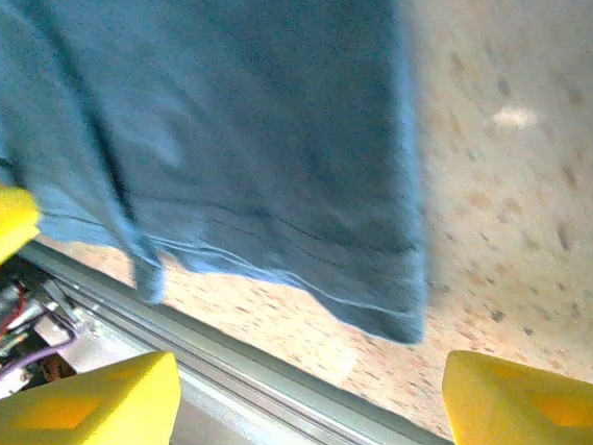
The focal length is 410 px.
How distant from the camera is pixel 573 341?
0.088 meters

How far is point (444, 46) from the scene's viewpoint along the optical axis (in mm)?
64

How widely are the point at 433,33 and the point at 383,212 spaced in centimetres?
3.7

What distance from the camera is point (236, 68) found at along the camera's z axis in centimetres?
8.8

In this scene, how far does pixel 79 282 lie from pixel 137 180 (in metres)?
0.234

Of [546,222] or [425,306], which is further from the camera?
[425,306]

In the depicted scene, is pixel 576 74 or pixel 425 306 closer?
pixel 576 74

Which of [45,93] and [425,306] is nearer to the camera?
[425,306]

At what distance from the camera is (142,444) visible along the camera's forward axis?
7.6 cm

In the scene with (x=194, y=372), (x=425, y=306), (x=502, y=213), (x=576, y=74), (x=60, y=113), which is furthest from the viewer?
(x=194, y=372)

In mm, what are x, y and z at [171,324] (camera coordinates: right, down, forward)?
(-79, 65, 261)

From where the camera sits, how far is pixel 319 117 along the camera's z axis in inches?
3.25

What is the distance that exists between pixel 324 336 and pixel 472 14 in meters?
0.119

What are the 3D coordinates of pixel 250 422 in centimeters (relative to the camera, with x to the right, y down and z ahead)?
(-3.4, 14.9, 30.5)

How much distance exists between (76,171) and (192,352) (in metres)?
0.161

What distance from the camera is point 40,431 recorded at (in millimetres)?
61

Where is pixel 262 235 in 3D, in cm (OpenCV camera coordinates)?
(-1.0, 0.4, 11.7)

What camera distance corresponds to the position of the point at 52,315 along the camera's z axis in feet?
1.470

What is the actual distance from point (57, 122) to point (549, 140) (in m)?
0.143

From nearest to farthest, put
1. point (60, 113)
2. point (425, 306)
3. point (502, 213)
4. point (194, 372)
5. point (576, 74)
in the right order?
point (576, 74) < point (502, 213) < point (425, 306) < point (60, 113) < point (194, 372)

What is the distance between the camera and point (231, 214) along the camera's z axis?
0.120 meters

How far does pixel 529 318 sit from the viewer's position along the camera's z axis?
9.1cm

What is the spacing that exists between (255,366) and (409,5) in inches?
8.07
